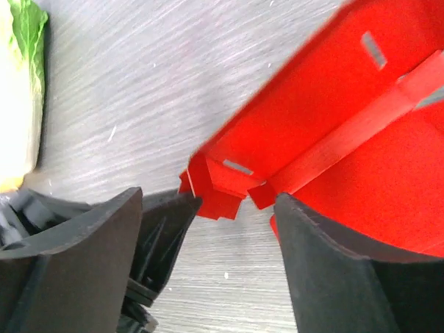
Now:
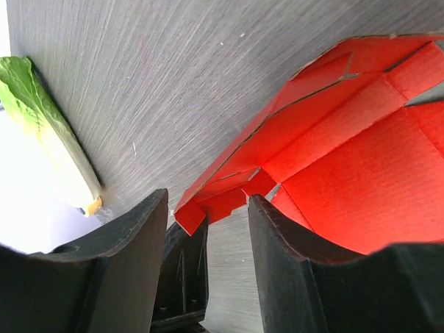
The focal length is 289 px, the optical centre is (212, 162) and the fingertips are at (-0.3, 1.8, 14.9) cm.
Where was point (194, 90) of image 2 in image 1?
[219, 95]
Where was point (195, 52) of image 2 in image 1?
[240, 64]
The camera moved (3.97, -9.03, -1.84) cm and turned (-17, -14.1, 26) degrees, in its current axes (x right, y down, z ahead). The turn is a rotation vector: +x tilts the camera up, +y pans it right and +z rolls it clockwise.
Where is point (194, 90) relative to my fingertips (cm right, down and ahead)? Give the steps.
Match in image 1: (219, 95)
Lens distortion: small
With the camera's turn undone = (219, 95) rotated by (17, 14.1, -26) degrees = (239, -18)
Disparity in y = -18 − 90 = -108 px
Pixels from centre = -18 − 162 = -180 px
Depth = (focal length × move down − pixels from centre × move ahead) / disparity = (289 × (-9.03) − (-180) × (-1.84)) / (-108) = (-2609.67 − 331.2) / (-108) = -2940.87 / (-108) = 27.2 cm
Right of the camera = (x − centre x) × depth / focal length = (194 − 212) × 27.2 / 289 = -1.7 cm
Down from the camera = (y − centre y) × depth / focal length = (90 − 162) × 27.2 / 289 = -6.8 cm
From the fingertips = (right, down, depth) − fingertips = (-1.7, -6.8, 27.2) − (-0.3, 1.8, 14.9) = (-1.4, -8.6, 12.3) cm
Is that point where the fingertips would close? no
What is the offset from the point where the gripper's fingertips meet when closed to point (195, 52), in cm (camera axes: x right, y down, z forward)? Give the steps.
Match in image 1: (240, 64)
Lens distortion: small
With the camera's turn undone = (240, 64) rotated by (17, 14.1, -26) degrees = (245, -71)
Disparity in y = -71 − 52 = -123 px
Pixels from centre = -71 − 162 = -233 px
Depth = (focal length × move down − pixels from centre × move ahead) / disparity = (289 × (-9.03) − (-233) × (-1.84)) / (-123) = (-2609.67 − 428.72) / (-123) = -3038.39 / (-123) = 24.7 cm
Right of the camera = (x − centre x) × depth / focal length = (195 − 212) × 24.7 / 289 = -1.5 cm
Down from the camera = (y − centre y) × depth / focal length = (52 − 162) × 24.7 / 289 = -9.4 cm
From the fingertips = (right, down, depth) − fingertips = (-1.5, -9.4, 24.7) − (-0.3, 1.8, 14.9) = (-1.2, -11.2, 9.8) cm
Is that point where the fingertips would close? no
